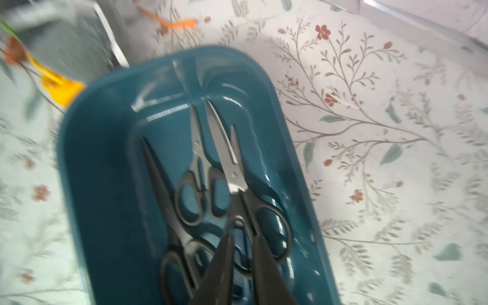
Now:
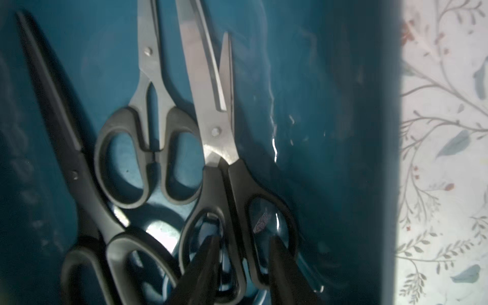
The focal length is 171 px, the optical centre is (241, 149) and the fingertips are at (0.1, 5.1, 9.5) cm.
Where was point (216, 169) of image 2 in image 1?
[237, 195]
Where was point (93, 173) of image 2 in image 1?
[175, 208]
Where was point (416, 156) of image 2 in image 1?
[365, 167]
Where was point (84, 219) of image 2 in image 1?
[171, 234]
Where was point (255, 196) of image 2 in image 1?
[260, 208]
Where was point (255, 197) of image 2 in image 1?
[261, 208]
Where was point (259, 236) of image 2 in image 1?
[269, 234]
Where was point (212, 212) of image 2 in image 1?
[238, 219]
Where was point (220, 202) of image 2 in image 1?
[241, 213]
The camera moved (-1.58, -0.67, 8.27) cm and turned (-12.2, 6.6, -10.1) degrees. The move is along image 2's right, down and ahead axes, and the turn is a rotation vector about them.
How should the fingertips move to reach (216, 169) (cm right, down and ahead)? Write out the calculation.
In image 1: (237, 195)
Lens distortion: small, but non-square pixels can throw off triangulation
Depth ≈ 9.9 cm
Right of the camera = (x - centre x) · depth / focal length = (216 - 241) · 9.9 / 171 = -1.4 cm
Down from the camera = (y - centre y) · depth / focal length = (169 - 149) · 9.9 / 171 = 1.2 cm
Offset = (right, down, depth) - fingertips = (-1.4, 1.2, 9.9) - (0.1, 5.1, 9.5) = (-1.5, -3.9, 0.4) cm
Between the fingers? no
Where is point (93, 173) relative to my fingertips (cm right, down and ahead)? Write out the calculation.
In image 1: (175, 208)
Lens distortion: small
With the camera's turn undone = (175, 208) rotated by (12.2, -6.6, 10.1) degrees = (148, 158)
Shift in x = 148 - 93 = 55 px
Pixels from centre = 148 - 241 = -93 px
Depth = (focal length · move right - pixels from centre · move ahead) / shift = (171 · (-1.58) - (-93) · 8.27) / 55 = (-270.18 - (-769.11)) / 55 = 498.93 / 55 = 9.1 cm
Right of the camera = (x - centre x) · depth / focal length = (93 - 241) · 9.1 / 171 = -7.9 cm
Down from the camera = (y - centre y) · depth / focal length = (173 - 149) · 9.1 / 171 = 1.3 cm
Offset = (right, down, depth) - fingertips = (-7.9, 1.3, 9.1) - (0.1, 5.1, 9.5) = (-8.0, -3.8, -0.4) cm
Between the fingers? no
